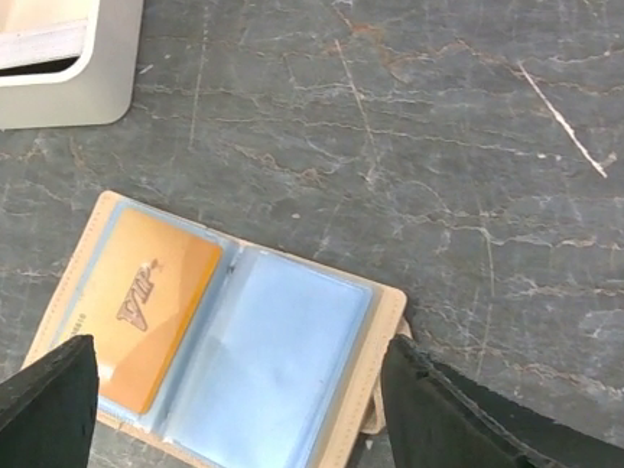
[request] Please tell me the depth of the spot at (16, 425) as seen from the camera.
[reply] 9cm
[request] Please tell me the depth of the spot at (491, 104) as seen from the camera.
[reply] 31cm
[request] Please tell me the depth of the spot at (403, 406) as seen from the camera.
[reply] 13cm
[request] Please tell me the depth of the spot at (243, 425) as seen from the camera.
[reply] 26cm
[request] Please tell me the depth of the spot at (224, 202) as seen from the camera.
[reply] 31cm
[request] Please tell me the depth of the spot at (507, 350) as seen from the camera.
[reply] 27cm
